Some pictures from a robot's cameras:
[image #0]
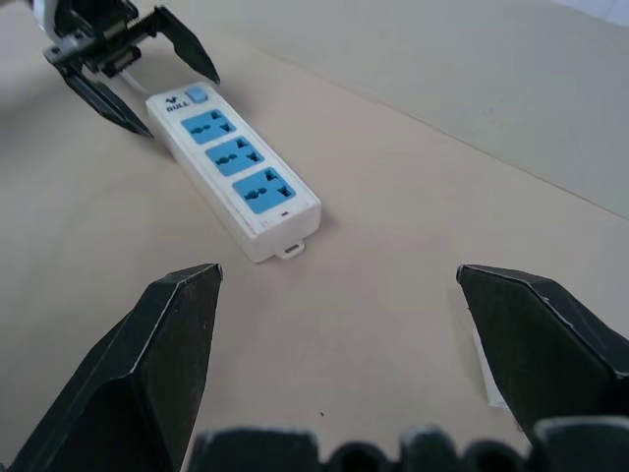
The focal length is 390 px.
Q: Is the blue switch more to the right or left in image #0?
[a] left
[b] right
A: [a]
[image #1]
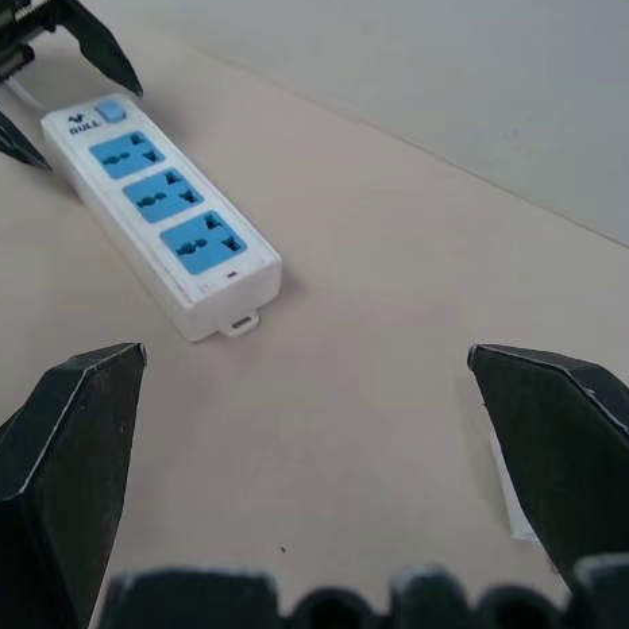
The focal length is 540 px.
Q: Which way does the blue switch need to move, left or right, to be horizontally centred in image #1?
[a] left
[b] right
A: [b]
